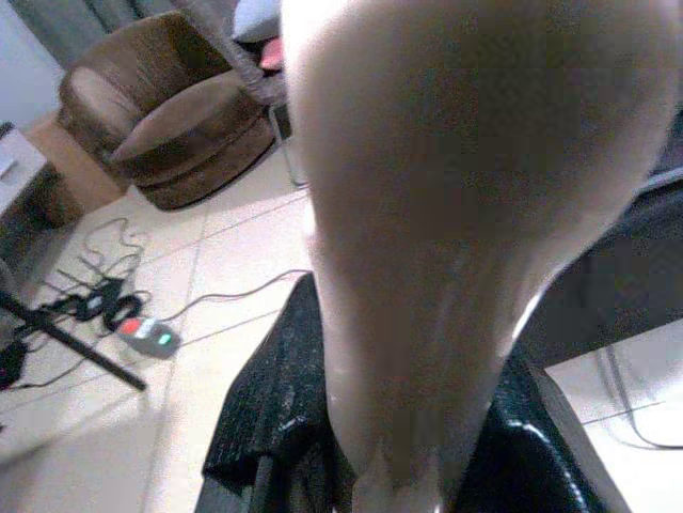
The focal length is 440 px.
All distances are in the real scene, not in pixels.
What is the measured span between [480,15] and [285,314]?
0.054 meters

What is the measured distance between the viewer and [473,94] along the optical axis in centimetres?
5.2

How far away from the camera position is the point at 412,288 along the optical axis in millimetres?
57

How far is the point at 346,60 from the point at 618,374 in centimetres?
91.2

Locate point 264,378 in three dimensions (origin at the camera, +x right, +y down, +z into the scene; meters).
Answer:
(-0.012, 0.018, 0.063)

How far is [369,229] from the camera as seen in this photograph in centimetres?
5.6

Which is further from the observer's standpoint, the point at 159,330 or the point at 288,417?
the point at 159,330

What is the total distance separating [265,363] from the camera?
6.6cm

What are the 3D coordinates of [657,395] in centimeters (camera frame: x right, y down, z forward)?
(53.8, 24.2, 73.3)

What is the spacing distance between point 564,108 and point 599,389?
0.880m

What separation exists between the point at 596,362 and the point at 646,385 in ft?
0.272

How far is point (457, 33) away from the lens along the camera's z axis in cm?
5.0

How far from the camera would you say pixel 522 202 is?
55 mm

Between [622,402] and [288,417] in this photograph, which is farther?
[622,402]

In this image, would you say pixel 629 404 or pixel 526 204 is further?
pixel 629 404

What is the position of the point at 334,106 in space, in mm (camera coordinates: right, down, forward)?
(-1, -19, 54)

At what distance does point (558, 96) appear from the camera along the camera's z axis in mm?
53

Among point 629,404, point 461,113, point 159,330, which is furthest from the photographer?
point 159,330

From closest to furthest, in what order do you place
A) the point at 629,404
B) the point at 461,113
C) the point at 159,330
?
the point at 461,113
the point at 629,404
the point at 159,330

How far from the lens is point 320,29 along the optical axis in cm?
5.4

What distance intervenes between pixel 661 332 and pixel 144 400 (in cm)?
124.1

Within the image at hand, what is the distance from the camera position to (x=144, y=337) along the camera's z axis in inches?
47.95

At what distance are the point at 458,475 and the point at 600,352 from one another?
0.903m
